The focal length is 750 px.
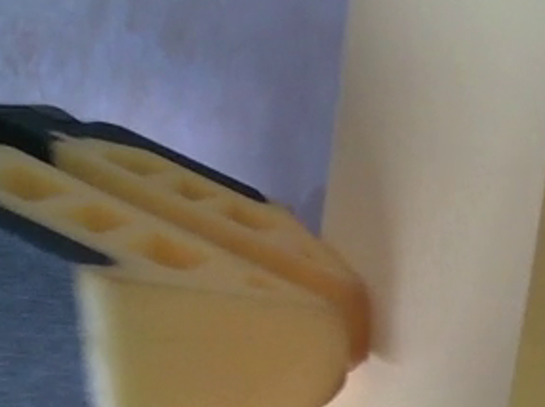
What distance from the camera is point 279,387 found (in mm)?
110

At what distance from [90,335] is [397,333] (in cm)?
4.7

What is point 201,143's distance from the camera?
0.845ft

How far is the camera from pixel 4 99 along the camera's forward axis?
20.16 inches

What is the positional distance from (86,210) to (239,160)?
0.12 meters

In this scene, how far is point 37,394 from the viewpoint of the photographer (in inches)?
4.05

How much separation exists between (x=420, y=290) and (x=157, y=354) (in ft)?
0.13

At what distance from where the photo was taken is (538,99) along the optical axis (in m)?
0.09

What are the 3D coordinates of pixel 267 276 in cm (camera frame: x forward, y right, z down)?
(11.4, -0.1, 1.1)

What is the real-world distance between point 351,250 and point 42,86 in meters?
0.33

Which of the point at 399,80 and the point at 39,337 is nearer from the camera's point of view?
the point at 39,337

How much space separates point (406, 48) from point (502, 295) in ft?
0.15

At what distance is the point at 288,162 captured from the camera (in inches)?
8.22

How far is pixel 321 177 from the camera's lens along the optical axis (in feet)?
0.64

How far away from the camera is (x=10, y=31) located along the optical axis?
1.625 feet

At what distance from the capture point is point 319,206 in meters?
0.20

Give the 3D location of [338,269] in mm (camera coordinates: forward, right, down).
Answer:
(127, 11, 11)

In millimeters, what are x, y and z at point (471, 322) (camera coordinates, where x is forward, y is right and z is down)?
(102, 28, 17)

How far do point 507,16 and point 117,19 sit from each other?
0.25 m
